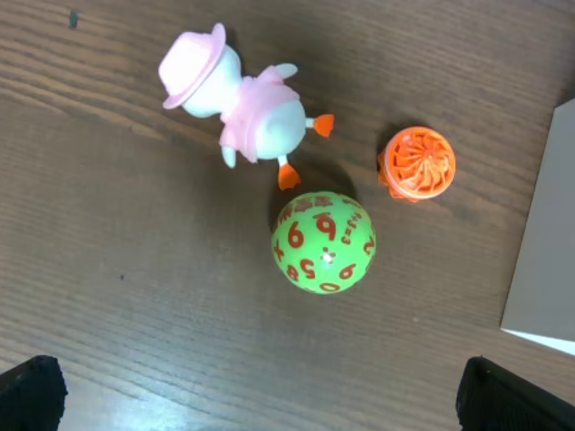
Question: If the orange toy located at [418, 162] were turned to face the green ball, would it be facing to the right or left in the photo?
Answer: left

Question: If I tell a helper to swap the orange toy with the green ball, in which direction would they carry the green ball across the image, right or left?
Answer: right

